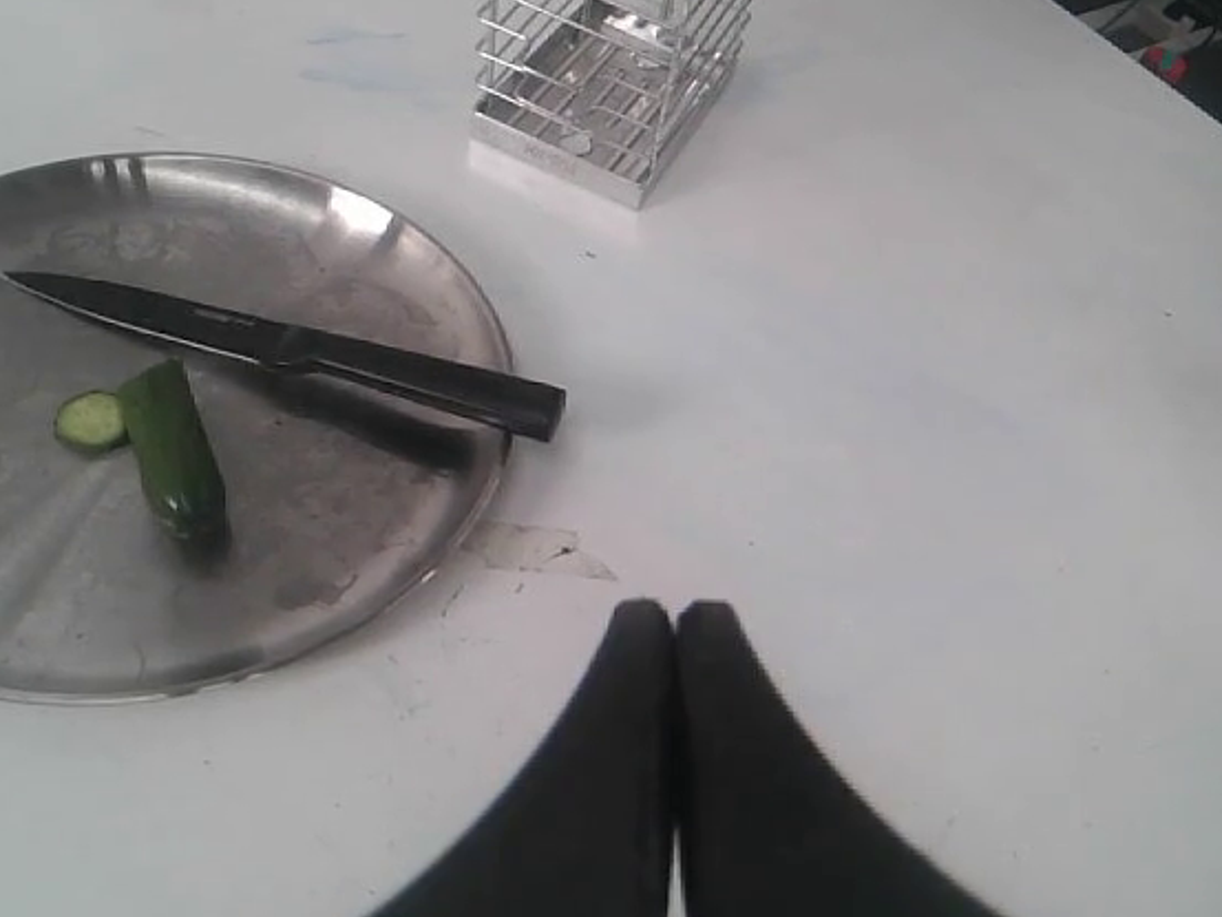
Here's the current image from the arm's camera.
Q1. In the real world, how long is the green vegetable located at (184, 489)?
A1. 0.066 m or so.

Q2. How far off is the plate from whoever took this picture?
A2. Looks like 0.409 m.

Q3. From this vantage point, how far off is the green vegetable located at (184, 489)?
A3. Roughly 0.374 m.

